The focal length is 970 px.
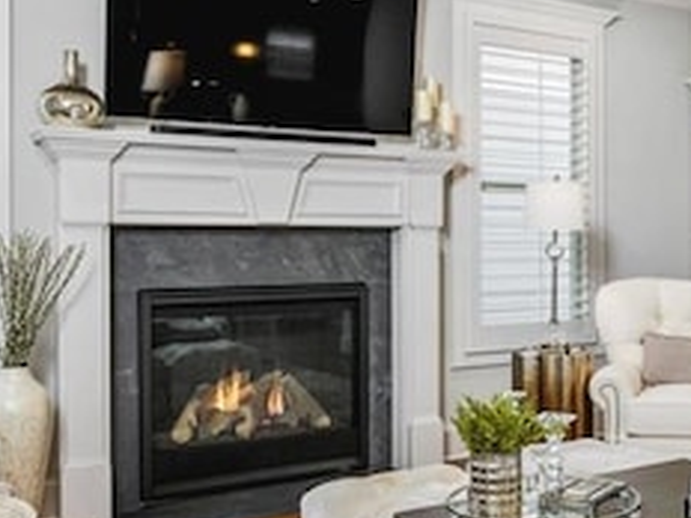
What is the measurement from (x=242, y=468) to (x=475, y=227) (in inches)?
62.4

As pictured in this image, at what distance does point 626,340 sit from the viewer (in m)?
4.53

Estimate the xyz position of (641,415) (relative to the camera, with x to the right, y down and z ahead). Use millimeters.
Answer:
(1264, 673, 3998)

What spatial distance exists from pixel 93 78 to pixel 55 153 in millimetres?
371

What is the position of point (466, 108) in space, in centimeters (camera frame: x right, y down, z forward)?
(61, -75, 483)

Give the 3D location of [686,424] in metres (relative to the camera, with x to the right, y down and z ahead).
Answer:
(1.44, 0.70, 3.92)

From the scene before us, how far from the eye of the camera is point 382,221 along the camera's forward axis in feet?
14.8

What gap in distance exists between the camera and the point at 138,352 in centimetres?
414

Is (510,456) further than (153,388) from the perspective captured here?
No

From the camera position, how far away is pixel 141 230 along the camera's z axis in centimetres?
416

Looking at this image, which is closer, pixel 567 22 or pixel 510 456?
pixel 510 456

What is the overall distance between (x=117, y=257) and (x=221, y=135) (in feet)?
2.15

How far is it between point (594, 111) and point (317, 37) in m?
1.65

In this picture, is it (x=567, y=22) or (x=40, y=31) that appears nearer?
(x=40, y=31)

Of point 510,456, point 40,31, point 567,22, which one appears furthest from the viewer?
point 567,22

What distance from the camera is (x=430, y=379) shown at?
4.58 meters

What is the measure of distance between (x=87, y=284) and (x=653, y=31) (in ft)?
11.0

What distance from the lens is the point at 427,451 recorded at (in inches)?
180

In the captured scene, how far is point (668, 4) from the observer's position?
5.41 m

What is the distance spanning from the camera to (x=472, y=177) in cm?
485

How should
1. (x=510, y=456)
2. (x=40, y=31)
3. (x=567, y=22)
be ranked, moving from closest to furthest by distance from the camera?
(x=510, y=456)
(x=40, y=31)
(x=567, y=22)

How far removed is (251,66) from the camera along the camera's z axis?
4.30 metres

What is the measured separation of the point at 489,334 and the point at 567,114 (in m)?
1.29
